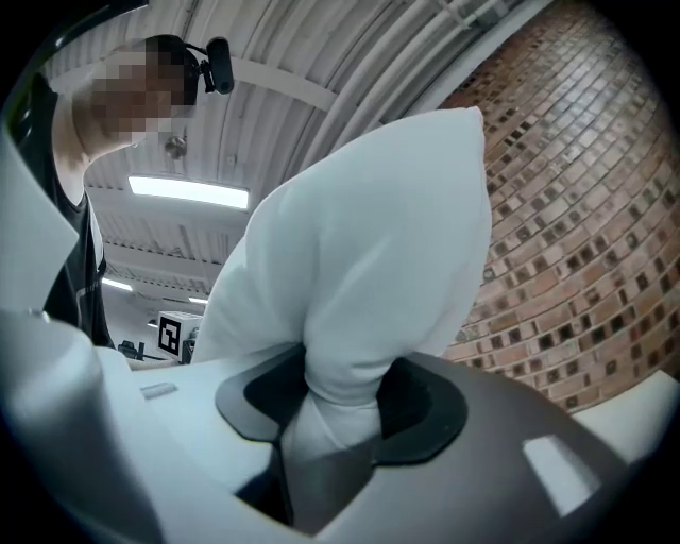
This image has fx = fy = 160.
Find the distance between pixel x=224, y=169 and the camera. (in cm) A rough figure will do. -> Approximately 127 cm
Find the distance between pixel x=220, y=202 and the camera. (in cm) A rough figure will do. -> Approximately 114 cm
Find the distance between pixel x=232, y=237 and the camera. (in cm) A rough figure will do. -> Approximately 224 cm
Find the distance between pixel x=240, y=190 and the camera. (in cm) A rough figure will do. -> Approximately 111 cm
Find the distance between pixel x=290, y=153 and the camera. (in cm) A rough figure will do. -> Approximately 136 cm
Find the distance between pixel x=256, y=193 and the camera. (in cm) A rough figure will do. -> Approximately 164 cm
